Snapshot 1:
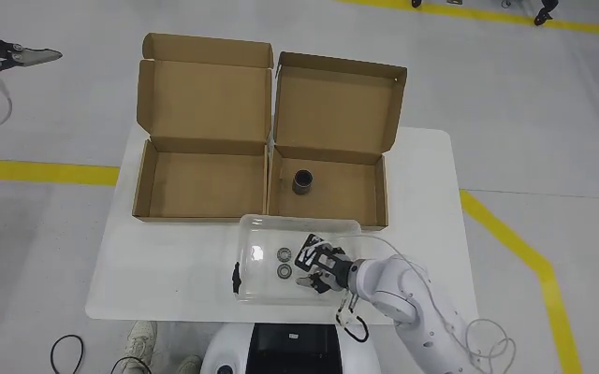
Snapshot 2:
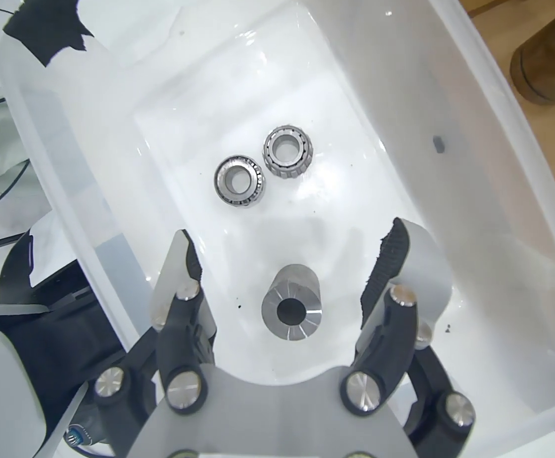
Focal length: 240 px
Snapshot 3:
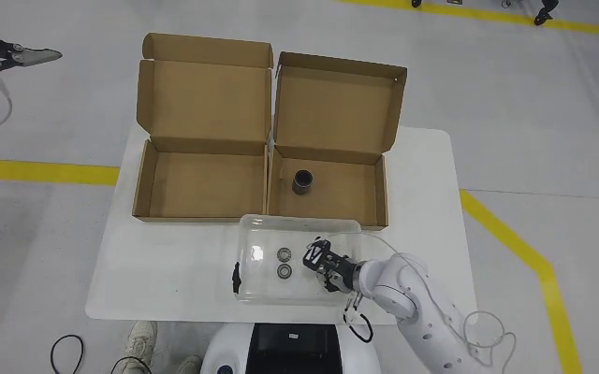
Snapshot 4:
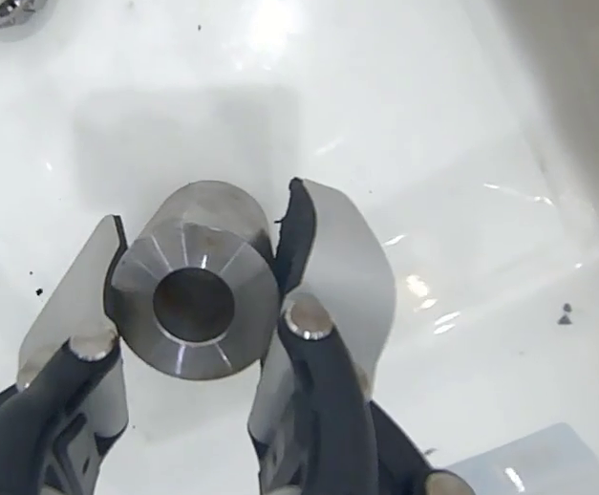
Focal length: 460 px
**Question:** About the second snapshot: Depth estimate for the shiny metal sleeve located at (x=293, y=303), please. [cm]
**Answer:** 14.8

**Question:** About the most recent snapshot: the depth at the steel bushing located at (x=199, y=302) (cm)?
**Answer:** 9.8

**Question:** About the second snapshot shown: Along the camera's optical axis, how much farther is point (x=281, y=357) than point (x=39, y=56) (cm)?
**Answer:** 7.5

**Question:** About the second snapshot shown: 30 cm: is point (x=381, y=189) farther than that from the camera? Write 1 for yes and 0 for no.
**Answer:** 0

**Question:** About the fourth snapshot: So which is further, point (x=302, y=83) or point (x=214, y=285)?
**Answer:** point (x=302, y=83)

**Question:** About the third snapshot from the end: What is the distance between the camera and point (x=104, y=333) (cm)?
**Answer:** 52.0

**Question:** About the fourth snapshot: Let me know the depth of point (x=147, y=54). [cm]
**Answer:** 12.4

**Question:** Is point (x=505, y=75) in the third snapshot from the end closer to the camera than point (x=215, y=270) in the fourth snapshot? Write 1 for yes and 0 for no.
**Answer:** 0

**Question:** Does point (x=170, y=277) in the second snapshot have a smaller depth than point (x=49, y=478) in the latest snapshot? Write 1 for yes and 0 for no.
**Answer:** 0

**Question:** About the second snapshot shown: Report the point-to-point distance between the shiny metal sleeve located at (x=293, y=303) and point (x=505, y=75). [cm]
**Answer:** 22.5

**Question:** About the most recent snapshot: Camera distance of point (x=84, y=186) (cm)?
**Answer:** 13.4

